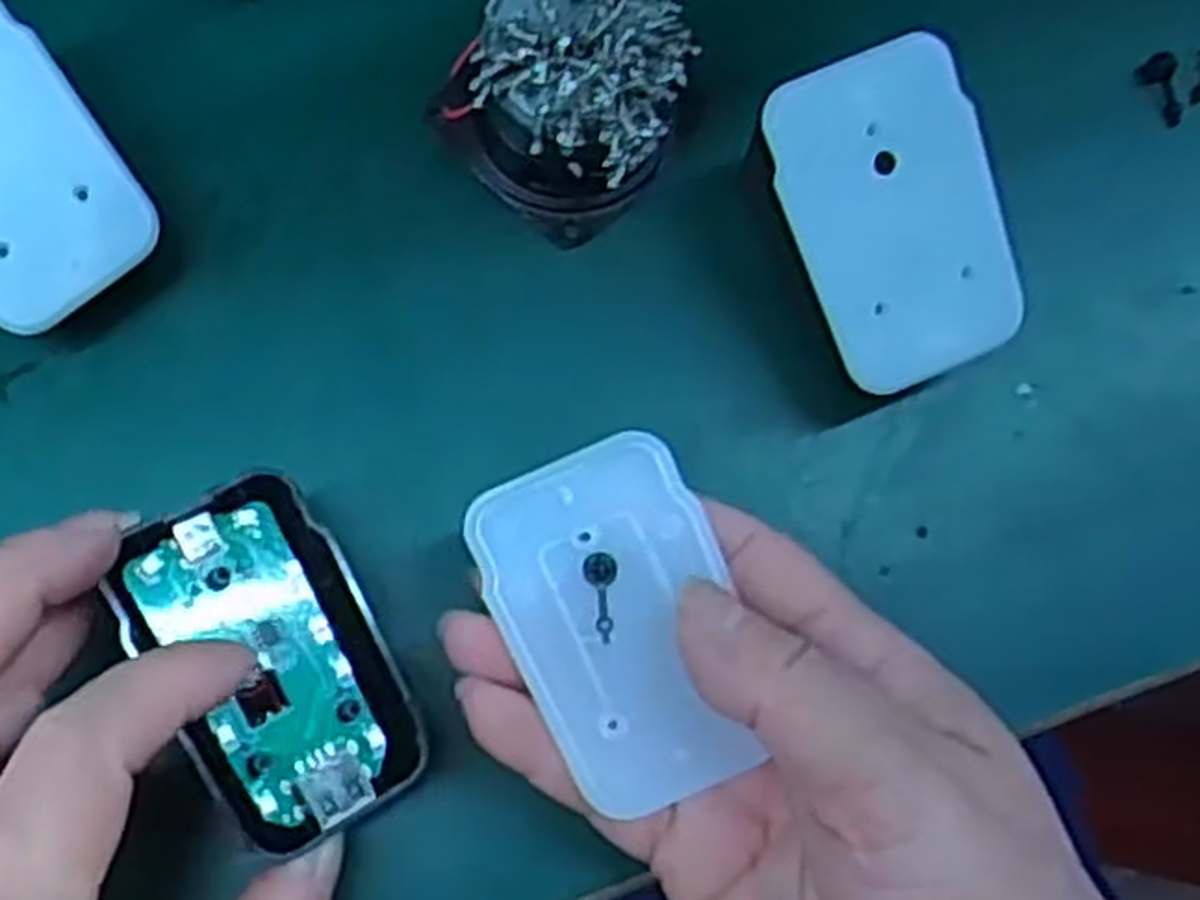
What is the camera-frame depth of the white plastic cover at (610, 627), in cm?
24.7
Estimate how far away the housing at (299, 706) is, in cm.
24.8
